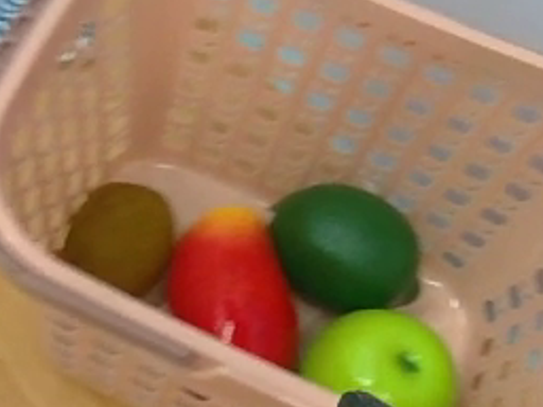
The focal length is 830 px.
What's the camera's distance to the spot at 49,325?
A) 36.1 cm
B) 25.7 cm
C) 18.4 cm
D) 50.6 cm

A)

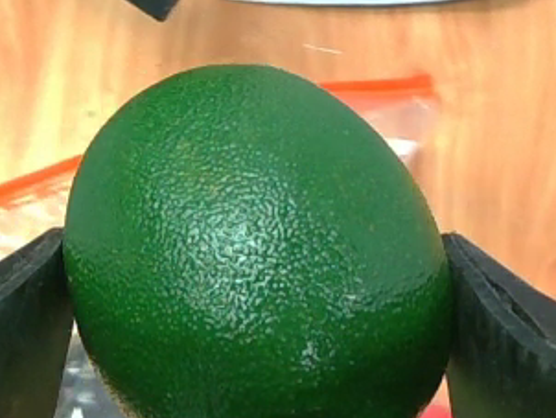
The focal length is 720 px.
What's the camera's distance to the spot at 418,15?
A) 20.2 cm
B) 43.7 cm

B)

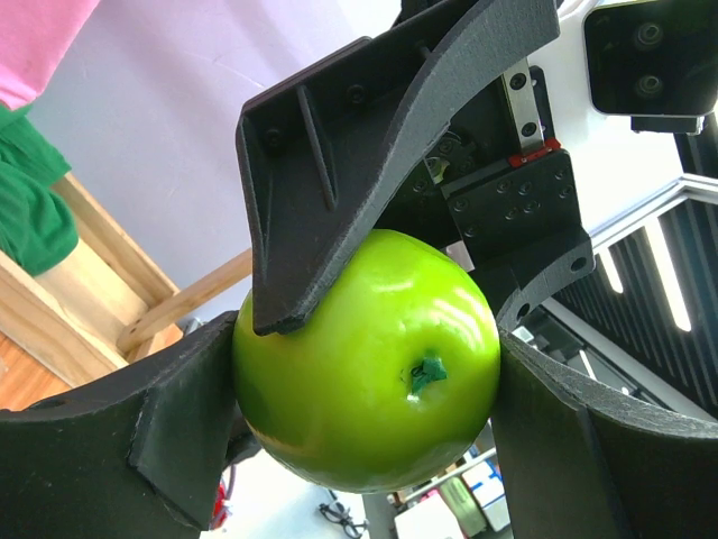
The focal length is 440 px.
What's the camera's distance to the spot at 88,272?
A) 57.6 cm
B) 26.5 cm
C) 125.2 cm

A)

